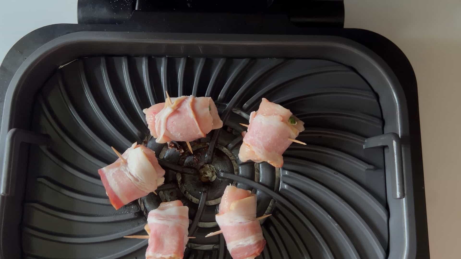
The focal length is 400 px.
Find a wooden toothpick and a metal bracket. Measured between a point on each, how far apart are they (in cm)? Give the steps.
Wooden toothpick: pixel (146, 236), depth: about 34.9 cm
Metal bracket: pixel (395, 160), depth: about 33.4 cm
Difference across the image: about 22.3 cm
Depth difference = 34.9 - 33.4 = 1.5 cm
Total distance = sqrt(difference across the image^2 + depth difference^2) = sqrt(22.3^2 + 1.5^2) = 22.4 cm
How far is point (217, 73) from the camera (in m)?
0.37
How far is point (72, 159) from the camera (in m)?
0.37
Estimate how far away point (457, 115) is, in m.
0.39
